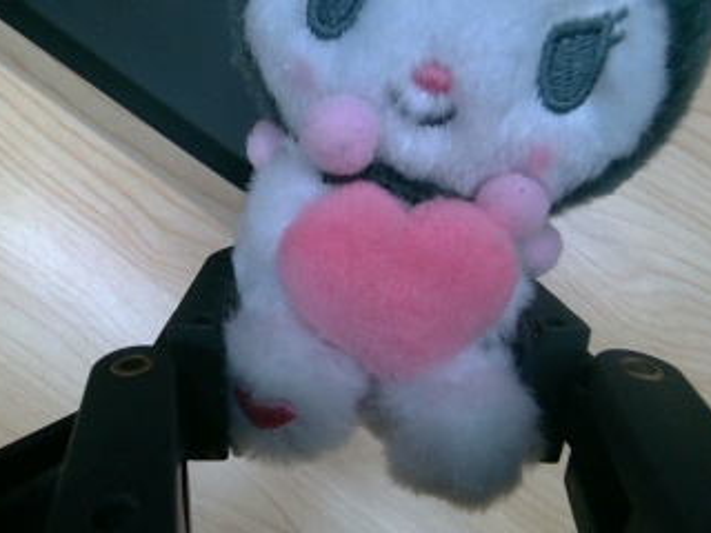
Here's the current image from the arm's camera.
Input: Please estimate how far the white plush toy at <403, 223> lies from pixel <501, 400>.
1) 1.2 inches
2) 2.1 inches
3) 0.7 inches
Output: 1) 1.2 inches
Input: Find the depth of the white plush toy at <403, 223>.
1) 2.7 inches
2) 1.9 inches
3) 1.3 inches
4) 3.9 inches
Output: 1) 2.7 inches
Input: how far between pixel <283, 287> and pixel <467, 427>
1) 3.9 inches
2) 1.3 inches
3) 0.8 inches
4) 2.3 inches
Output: 2) 1.3 inches
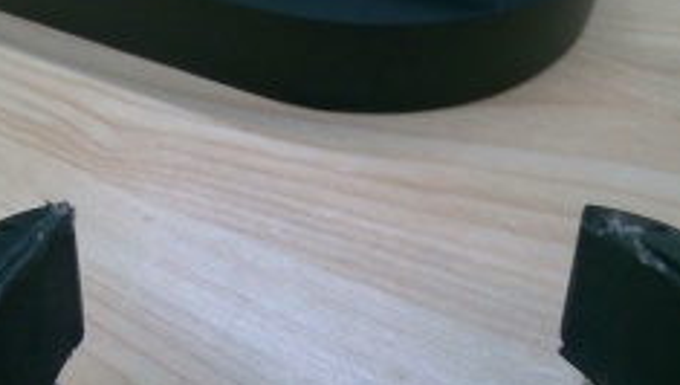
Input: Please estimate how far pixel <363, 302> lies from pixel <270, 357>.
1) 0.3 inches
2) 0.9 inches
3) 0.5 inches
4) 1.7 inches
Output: 2) 0.9 inches
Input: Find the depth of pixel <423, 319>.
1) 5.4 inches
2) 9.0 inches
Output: 1) 5.4 inches
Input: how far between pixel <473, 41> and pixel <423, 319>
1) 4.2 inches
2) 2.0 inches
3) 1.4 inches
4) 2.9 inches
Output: 4) 2.9 inches
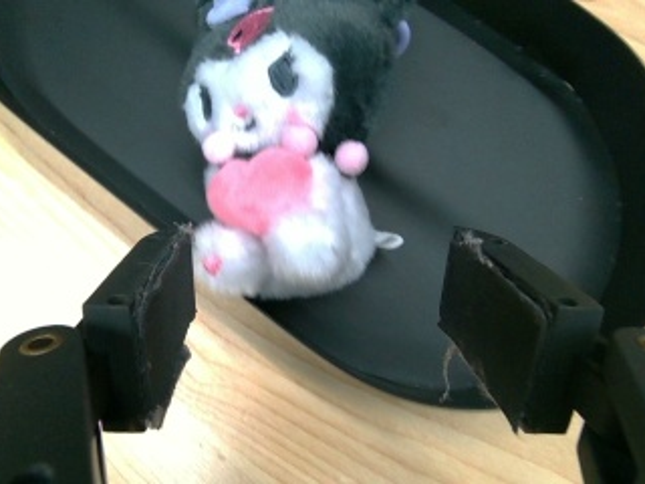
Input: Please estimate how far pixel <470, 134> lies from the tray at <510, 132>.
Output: 0.7 inches
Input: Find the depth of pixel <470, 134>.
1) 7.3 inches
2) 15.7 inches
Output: 1) 7.3 inches
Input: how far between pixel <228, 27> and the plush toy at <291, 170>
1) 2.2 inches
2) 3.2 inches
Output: 1) 2.2 inches
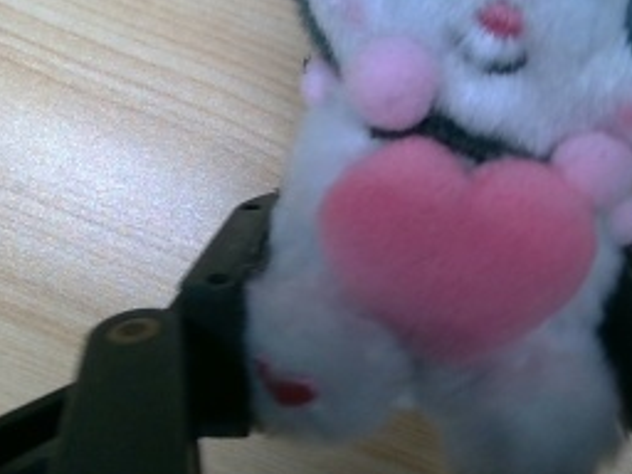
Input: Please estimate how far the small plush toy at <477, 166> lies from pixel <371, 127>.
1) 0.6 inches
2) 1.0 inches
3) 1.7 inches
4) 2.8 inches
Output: 1) 0.6 inches
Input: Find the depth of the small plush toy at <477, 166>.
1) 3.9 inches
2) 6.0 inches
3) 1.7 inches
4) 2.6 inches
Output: 4) 2.6 inches
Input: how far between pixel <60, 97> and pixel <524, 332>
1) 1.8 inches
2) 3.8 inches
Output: 2) 3.8 inches
